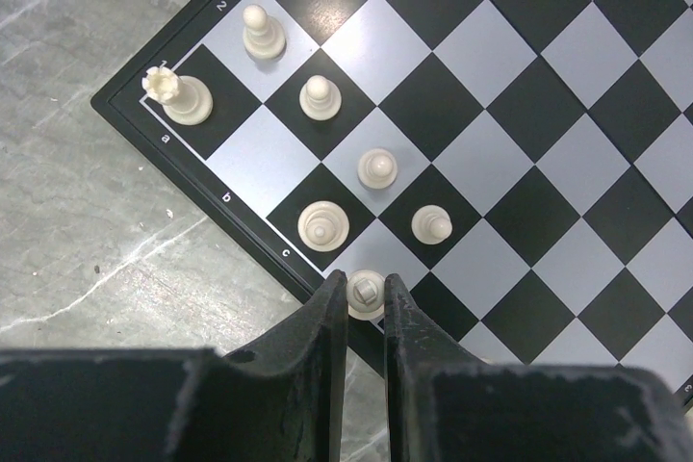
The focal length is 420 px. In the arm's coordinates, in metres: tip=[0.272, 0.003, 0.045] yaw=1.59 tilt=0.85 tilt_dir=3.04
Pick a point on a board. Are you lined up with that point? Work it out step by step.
Board: pixel (577, 119)
Spot straight below the gripper: (364, 275)
Error right in the image ≈ 0.089 m
Error up in the image ≈ 0.065 m
Image right, in the arm's axes = (cos(yaw), sin(yaw)) = (cos(1.59), sin(1.59)) = (-0.019, 1.000)
Image up, in the arm's axes = (-sin(yaw), cos(yaw)) = (-1.000, -0.019)
Move = error right × image right + error up × image up = 0.089 × (-0.019, 1.000) + 0.065 × (-1.000, -0.019) = (-0.067, 0.088) m
Goal = tip + move = (0.272, 0.003) + (-0.067, 0.088) = (0.205, 0.091) m
Distance to move = √((-0.067)² + 0.088²) = 0.111 m
Lined up (within 0.02 m)? 0.111 ≥ 0.02, so no
